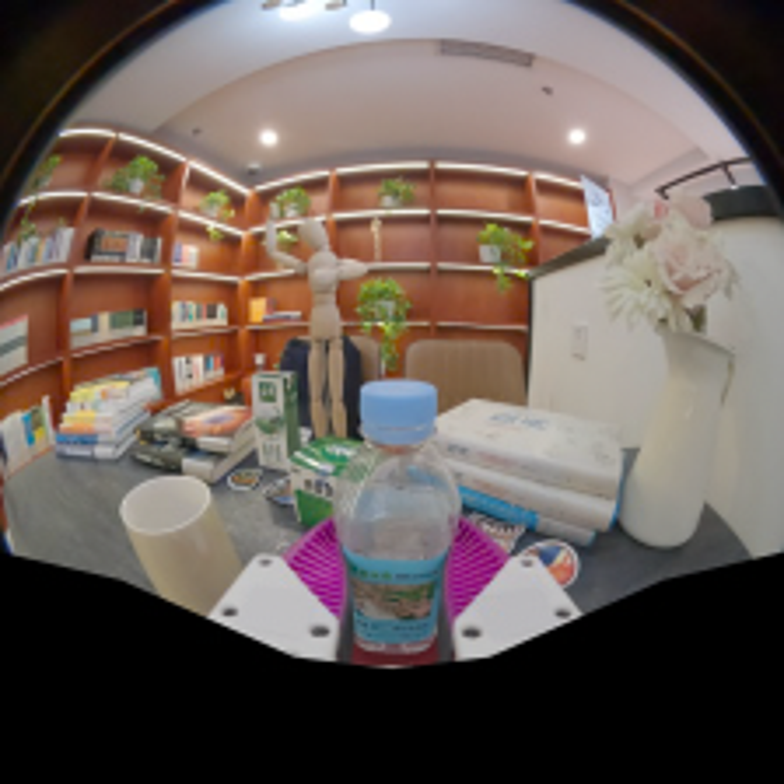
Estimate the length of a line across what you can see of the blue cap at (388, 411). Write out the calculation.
Real size ≈ 2.7 cm
Endpoints: (362, 411), (435, 411)
Apparent size = 435 − 362 = 73 px
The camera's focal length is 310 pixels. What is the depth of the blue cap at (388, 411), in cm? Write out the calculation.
Distance = focal length × real size ÷ apparent size = 310 × 2.7 ÷ 73 = 11.5 cm
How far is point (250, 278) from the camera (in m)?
2.290
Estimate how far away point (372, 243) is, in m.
2.233
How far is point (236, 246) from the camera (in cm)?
235.7
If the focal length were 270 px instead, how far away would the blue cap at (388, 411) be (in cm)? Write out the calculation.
Distance = focal length × real size ÷ apparent size = 270 × 2.7 ÷ 73 = 10.0 cm
